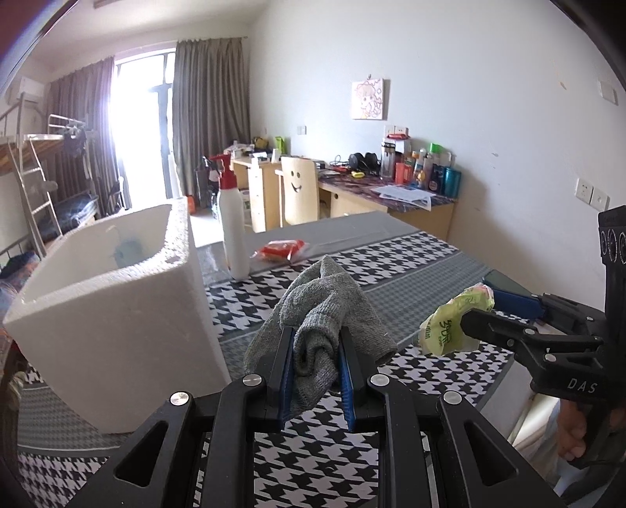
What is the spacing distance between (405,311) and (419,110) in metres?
1.267

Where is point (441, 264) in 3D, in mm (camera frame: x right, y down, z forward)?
(259, -17, 445)

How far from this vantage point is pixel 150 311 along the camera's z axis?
0.112 m

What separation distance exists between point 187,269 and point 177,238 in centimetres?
3.8

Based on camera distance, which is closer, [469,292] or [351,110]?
[469,292]

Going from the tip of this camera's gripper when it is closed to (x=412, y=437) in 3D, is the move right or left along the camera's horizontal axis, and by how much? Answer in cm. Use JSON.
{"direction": "right", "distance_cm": 2.7}

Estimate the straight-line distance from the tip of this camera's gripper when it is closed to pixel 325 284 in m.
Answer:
0.029

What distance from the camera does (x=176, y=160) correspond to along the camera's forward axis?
2775 millimetres

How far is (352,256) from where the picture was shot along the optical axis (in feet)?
1.503

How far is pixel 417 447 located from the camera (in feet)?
0.155

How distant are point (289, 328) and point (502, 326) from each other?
0.409 feet

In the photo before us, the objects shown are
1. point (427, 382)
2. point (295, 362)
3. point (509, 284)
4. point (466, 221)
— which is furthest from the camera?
point (466, 221)

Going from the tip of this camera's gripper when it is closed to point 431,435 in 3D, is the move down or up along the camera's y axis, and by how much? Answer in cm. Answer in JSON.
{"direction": "down", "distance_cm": 2.0}

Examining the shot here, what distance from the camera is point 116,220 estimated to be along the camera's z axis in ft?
0.635

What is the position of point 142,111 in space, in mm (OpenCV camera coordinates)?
(-2492, -2323, 2209)

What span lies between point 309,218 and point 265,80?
250.6 cm

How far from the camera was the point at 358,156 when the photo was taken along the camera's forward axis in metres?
1.273

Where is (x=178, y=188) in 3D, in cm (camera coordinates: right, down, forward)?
(-199.5, -124.3, 298.6)

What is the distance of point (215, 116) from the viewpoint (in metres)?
2.776

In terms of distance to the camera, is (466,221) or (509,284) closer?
(509,284)

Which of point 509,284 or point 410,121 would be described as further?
point 410,121

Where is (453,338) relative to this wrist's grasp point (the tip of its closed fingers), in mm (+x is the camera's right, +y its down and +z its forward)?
(93, 9, 8)

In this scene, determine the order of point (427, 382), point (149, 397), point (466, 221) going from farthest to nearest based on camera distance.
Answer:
point (466, 221)
point (427, 382)
point (149, 397)

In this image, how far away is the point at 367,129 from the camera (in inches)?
54.77

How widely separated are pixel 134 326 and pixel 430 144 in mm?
1403

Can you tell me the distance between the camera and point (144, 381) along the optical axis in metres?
0.130

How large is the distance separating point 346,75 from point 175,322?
1929 mm
